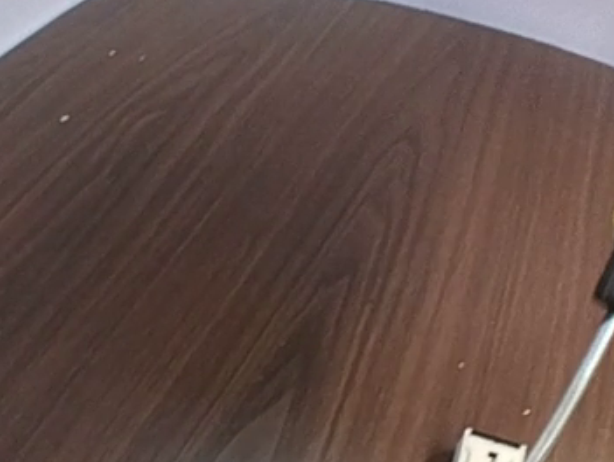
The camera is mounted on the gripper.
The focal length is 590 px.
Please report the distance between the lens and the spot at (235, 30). ~56.0 cm
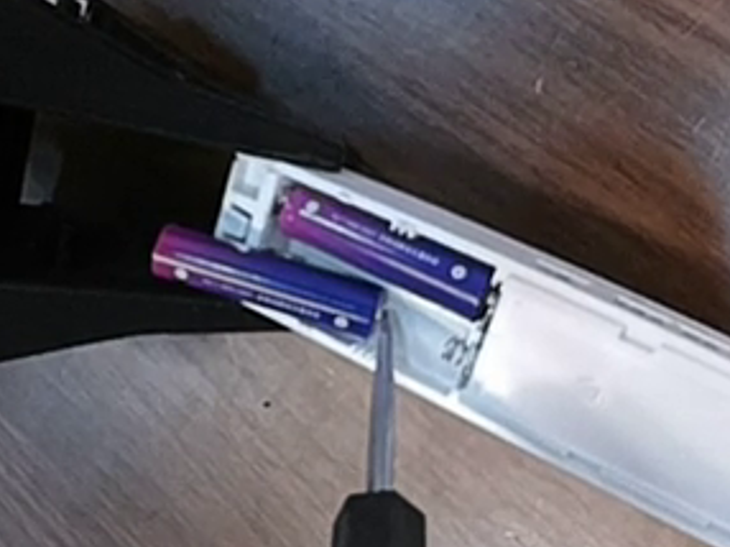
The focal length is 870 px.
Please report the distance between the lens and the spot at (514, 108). ~16.7 cm
